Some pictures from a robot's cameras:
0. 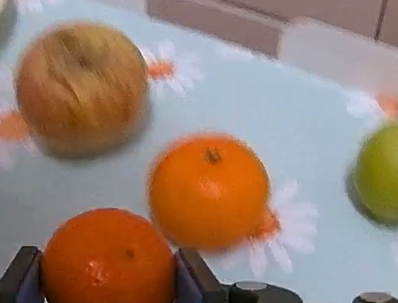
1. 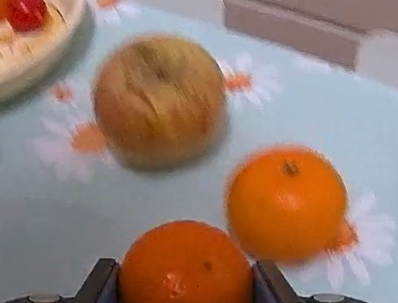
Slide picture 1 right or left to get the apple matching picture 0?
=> Left
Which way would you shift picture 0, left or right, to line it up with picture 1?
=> Right
